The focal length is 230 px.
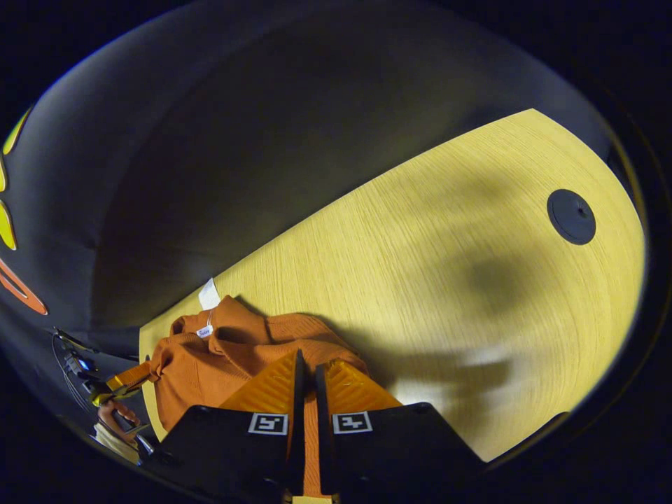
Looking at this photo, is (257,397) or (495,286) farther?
(495,286)

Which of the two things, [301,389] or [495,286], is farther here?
[495,286]

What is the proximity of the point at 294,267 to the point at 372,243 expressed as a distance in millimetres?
105

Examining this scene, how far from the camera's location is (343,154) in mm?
209

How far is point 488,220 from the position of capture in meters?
0.17

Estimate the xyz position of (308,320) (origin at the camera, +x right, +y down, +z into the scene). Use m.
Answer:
(-0.027, 0.078, 0.215)

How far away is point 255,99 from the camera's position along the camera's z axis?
12.4cm

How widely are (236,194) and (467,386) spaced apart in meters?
0.29

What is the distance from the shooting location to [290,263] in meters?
0.28

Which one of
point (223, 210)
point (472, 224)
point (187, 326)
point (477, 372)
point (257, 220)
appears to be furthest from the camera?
point (187, 326)

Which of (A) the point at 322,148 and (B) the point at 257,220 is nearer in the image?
(A) the point at 322,148

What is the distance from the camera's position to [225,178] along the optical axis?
0.18 meters

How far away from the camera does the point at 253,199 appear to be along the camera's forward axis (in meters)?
0.22

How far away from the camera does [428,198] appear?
217 millimetres

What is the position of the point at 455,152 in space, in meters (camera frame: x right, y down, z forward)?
(0.147, -0.135, 0.219)

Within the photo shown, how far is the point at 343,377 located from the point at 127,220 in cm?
25.8

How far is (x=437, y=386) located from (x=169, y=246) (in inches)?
13.27

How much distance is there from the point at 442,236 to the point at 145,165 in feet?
0.90

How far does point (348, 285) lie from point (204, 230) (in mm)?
184

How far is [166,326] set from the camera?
1.316ft

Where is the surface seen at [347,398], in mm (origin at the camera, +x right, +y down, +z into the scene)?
(8, 74, 81)

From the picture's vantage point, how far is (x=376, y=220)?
24.1cm

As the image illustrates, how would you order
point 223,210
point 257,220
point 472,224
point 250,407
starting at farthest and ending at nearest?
1. point 257,220
2. point 223,210
3. point 472,224
4. point 250,407
